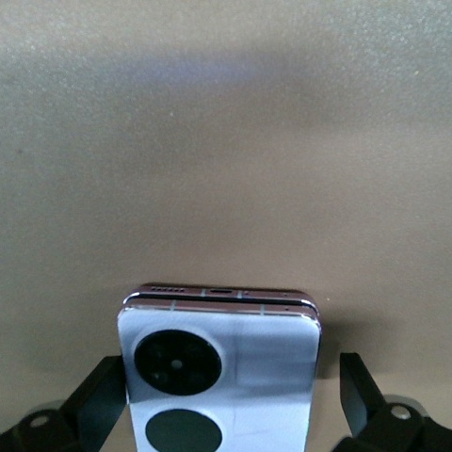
What depth would a depth sensor at the camera report for the phone?
[A] 12.8 cm [B] 6.1 cm
-> [A] 12.8 cm
